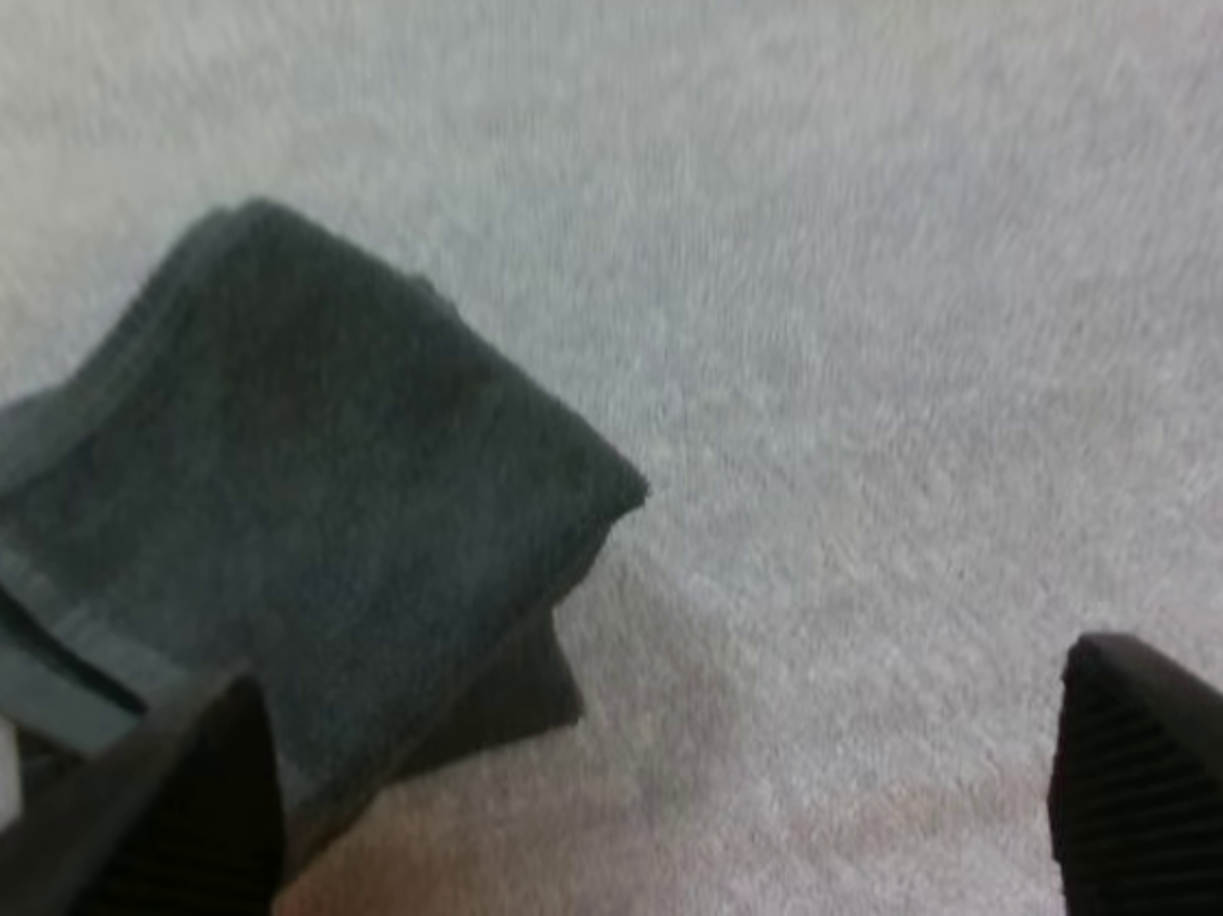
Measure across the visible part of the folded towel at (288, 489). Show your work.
Real span ≈ 14.8 cm
Opposite edges: (66, 744), (450, 306)
Apparent span = √((450 - 66)² + (744 - 306)²) = 582 px
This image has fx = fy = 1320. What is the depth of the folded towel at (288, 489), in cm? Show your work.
Depth = focal length × real span / apparent span = 1320 × 14.8 / 582 = 33.6 cm
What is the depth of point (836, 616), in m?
0.379
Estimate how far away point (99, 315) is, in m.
0.420
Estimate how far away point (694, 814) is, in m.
0.360
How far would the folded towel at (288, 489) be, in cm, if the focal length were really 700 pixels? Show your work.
Depth = focal length × real span / apparent span = 700 × 14.8 / 582 = 17.8 cm
